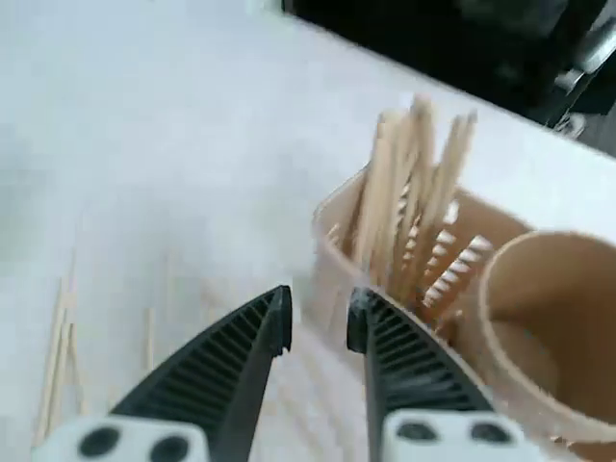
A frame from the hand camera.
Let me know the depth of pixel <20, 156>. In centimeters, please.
About 38.3 centimeters
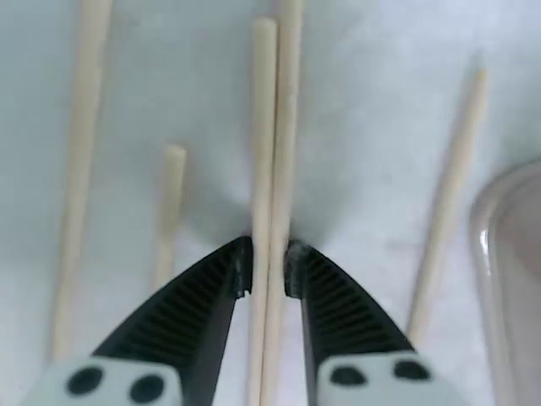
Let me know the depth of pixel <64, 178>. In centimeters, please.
About 12.7 centimeters
